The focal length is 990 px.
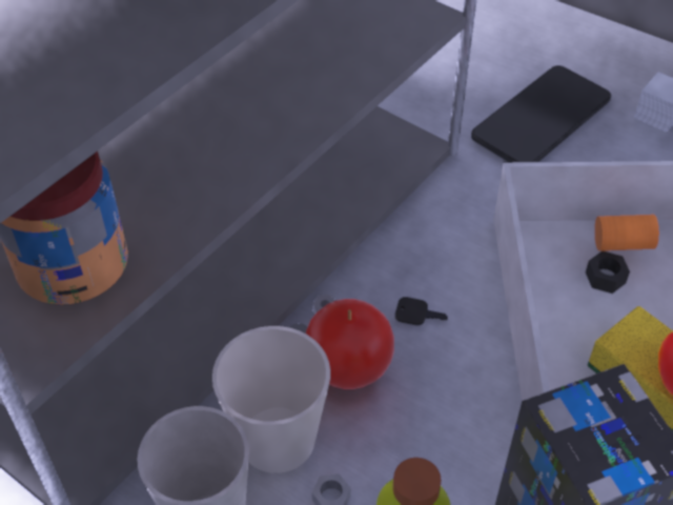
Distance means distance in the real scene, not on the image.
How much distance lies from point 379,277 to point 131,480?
0.281 metres

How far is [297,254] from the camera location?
0.899 m

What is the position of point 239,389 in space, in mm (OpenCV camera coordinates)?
(-75, 106, 765)

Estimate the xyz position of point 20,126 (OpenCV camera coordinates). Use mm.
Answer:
(-175, -70, 551)

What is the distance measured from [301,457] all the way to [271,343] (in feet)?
0.297

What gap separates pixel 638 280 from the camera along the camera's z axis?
2.917ft

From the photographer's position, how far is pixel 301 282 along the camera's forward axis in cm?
87.7

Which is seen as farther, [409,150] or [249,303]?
[409,150]

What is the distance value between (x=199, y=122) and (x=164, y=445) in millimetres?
255

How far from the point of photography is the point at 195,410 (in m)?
0.682

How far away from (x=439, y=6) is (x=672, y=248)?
30.7 cm

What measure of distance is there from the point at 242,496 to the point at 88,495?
14.0 cm

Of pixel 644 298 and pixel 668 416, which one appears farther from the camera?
pixel 644 298

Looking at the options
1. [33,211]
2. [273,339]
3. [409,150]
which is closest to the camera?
[33,211]

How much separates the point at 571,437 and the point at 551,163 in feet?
1.246

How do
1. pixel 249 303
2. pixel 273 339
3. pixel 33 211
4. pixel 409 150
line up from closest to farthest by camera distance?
pixel 33 211, pixel 273 339, pixel 249 303, pixel 409 150

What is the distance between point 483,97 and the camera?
105.6 cm

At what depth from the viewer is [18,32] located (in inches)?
23.88

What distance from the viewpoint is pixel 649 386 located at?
0.777 metres

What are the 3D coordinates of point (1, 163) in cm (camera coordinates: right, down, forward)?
(-17.9, -4.8, 53.2)

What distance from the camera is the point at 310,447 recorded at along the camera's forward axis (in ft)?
2.507

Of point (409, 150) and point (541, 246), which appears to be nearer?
point (541, 246)

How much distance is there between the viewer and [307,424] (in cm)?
71.4
